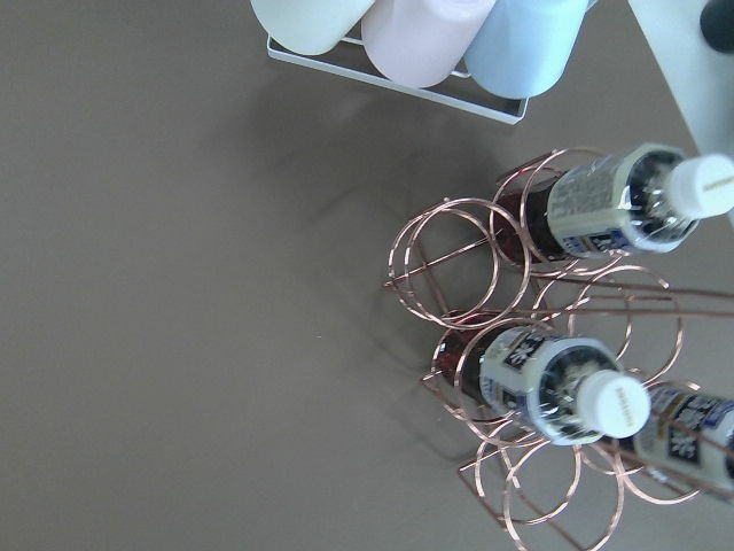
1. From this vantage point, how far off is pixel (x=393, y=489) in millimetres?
Roughly 465 millimetres.
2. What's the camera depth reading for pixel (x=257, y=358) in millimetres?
Roughly 449 millimetres.
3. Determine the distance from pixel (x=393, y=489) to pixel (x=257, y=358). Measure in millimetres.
Roughly 165 millimetres.
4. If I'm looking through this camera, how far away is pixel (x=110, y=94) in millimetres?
Roughly 434 millimetres.
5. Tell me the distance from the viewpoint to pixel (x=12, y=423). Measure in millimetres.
Roughly 421 millimetres.
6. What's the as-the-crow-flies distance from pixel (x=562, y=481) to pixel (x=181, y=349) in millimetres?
Roughly 358 millimetres.
